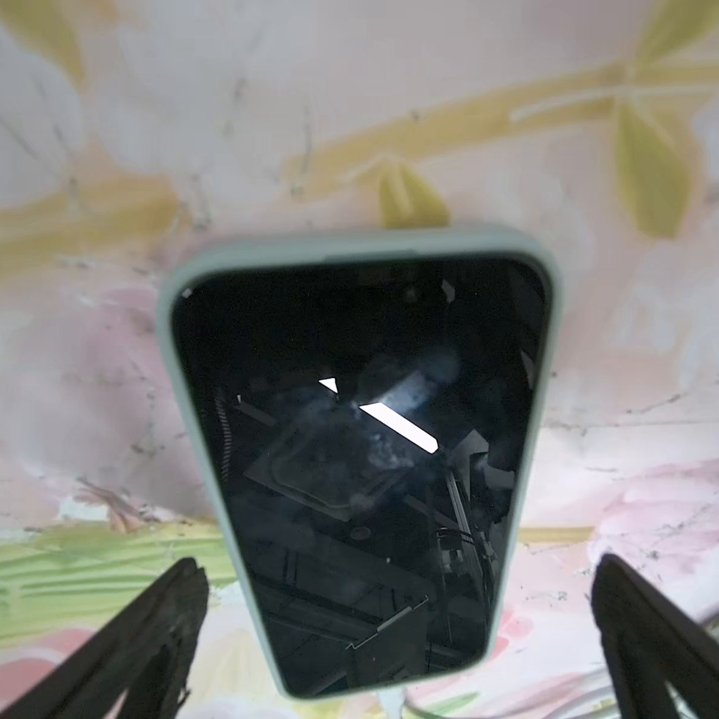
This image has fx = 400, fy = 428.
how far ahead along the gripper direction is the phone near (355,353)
1 cm
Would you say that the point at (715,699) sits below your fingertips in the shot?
yes
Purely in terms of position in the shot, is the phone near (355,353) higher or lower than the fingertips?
higher
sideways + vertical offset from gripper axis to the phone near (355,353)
left 1 cm and up 5 cm
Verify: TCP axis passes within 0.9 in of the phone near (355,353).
no
